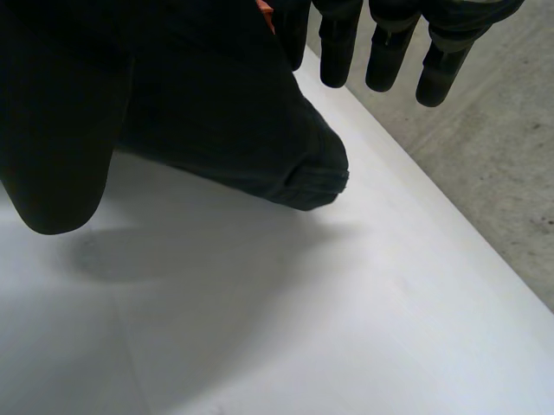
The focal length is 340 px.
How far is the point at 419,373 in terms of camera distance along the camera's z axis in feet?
0.989

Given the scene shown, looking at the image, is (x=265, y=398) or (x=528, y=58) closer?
(x=265, y=398)

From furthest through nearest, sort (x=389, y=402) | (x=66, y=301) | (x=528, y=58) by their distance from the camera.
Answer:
(x=528, y=58) → (x=389, y=402) → (x=66, y=301)

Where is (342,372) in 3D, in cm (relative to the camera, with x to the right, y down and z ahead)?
(5.4, 13.3, 26.8)

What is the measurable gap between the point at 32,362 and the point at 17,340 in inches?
0.61

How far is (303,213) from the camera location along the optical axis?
13.88 inches

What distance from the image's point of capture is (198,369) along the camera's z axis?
0.726 ft

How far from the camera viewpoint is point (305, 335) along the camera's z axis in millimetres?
272

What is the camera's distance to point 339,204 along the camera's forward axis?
39.2 centimetres

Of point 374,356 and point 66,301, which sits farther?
point 374,356

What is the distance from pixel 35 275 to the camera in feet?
0.689

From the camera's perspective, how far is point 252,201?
0.330 m

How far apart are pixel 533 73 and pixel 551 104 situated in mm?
51

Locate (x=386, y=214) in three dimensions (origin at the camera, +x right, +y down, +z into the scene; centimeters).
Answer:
(14.0, 1.3, 42.4)

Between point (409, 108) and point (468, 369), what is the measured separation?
16.79 inches

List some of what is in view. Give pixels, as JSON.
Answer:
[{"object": "garment", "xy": [294, 164]}]

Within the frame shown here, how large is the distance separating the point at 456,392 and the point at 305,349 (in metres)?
0.159

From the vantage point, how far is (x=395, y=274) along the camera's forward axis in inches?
14.35
